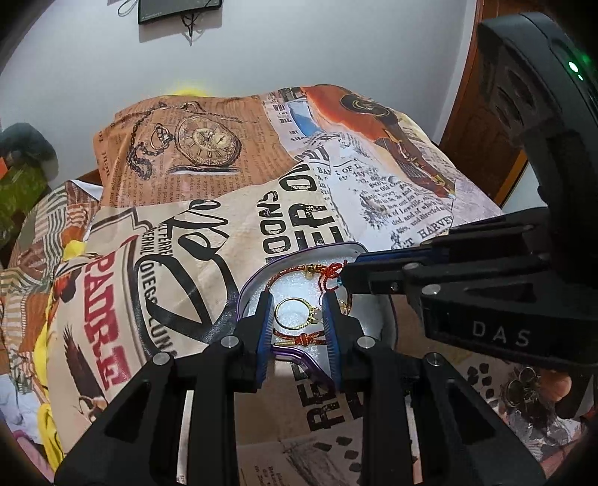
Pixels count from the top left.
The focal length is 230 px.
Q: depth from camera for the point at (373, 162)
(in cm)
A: 31.3 centimetres
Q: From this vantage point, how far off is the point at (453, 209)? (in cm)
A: 23.7 centimetres
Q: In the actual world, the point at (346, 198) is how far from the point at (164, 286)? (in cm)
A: 19.5 centimetres
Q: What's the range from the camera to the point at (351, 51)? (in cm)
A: 100.2 centimetres
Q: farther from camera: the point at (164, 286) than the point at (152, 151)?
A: no
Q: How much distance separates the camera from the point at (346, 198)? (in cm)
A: 24.1 centimetres
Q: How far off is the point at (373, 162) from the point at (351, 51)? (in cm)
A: 125.1 centimetres
